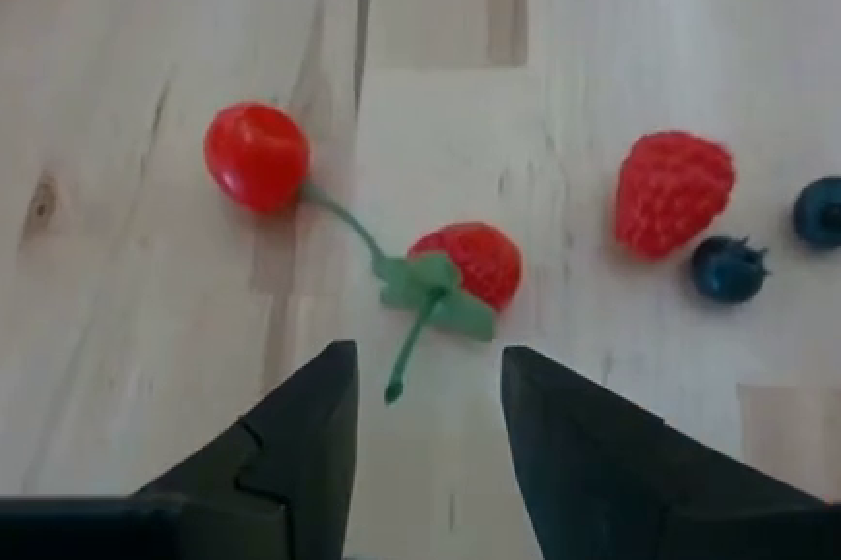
Query: To blur out the bumpy red raspberry for privacy, which half of the image can stay sharp, right or left?
Result: left
Query: To bring the green leafy cap at (469, 312) toward the bumpy red raspberry, should the gripper drag it rightward in the image?
Result: yes
Query: Would a block dropped immediately to the image-left of the round red cherry at (256, 159) crowd the space between the round red cherry at (256, 159) and the green leafy cap at (469, 312)?
Result: no
Query: Treating the image as a 2D array with row 0 at the bottom, is the green leafy cap at (469, 312) in a lower-numbered row than the bumpy red raspberry?
Result: yes
Query: Splitting the image down the middle, would the left piece hold more or less of the round red cherry at (256, 159) than the right piece?
Result: more
